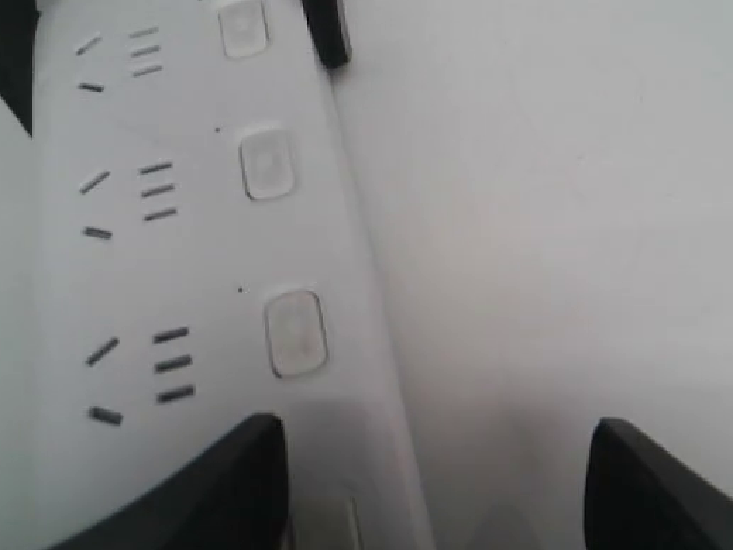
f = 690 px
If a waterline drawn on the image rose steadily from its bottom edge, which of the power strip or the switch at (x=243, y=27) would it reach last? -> The switch.
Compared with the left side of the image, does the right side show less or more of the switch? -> Less.
